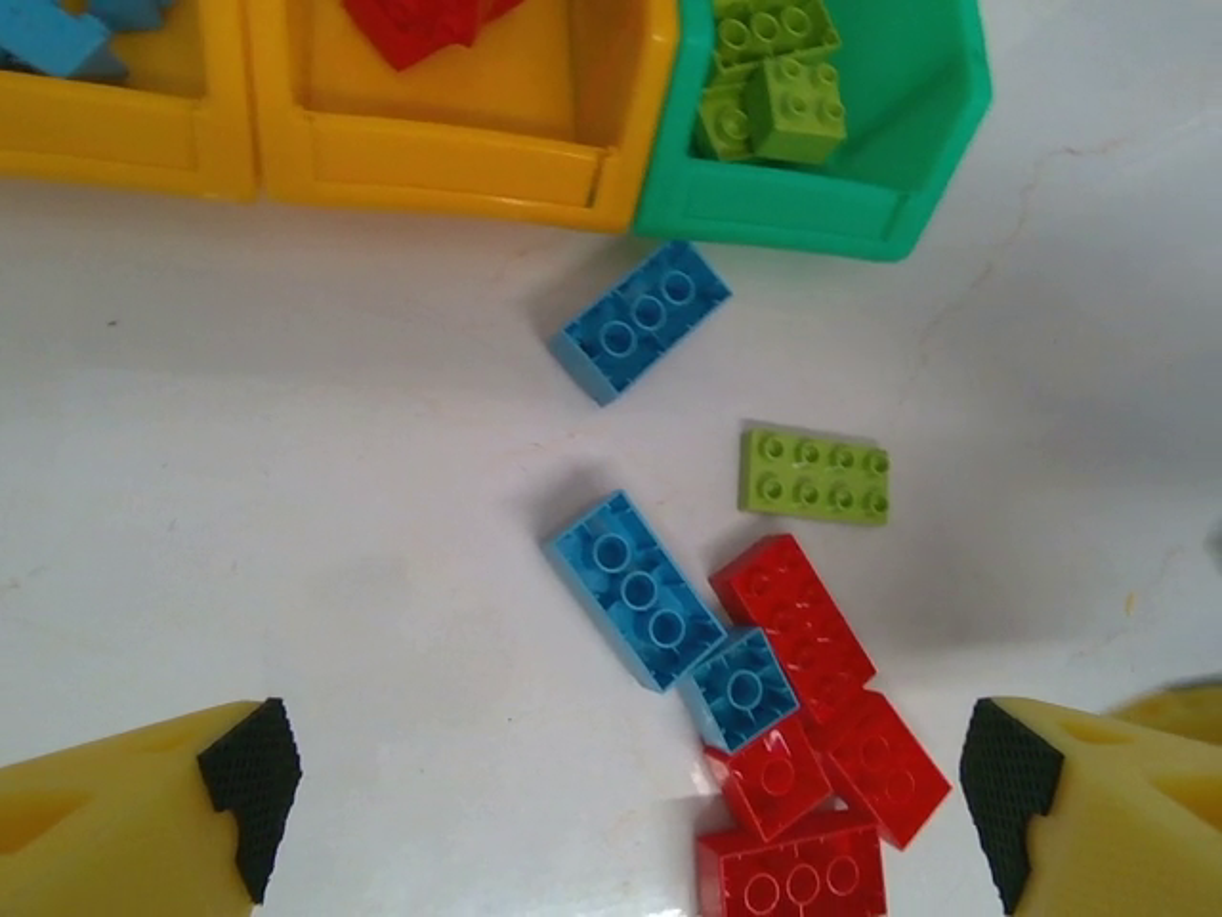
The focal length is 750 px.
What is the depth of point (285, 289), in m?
0.253
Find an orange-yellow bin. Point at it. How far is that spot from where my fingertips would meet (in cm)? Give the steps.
Where the fingertips would meet: at (624, 737), depth ≈ 9.4 cm
Orange-yellow bin: at (548, 113), depth ≈ 29.0 cm
Ahead = object depth - fingertip depth = 29.0 - 9.4 = 19.6 cm
Right of the fingertips ≈ -2.6 cm
Down from the fingertips ≈ -16.8 cm
Straight-line distance = √(ahead² + right² + down²) = √(19.6² + (-2.6)² + (-16.8)²) = 25.9 cm
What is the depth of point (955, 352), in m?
0.341
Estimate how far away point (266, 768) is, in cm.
8.9
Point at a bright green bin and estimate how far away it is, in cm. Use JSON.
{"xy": [909, 62], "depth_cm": 28.9}
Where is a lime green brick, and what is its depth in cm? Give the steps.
Location: (799, 476)
Edges: (810, 518), (820, 439)
Size in pixels = √((820 - 810)² + (518 - 439)²) = 80 px
Real size ≈ 3.1 cm
Depth = focal length × real size / size in pixels = 750 × 3.1 / 80 = 29.1 cm
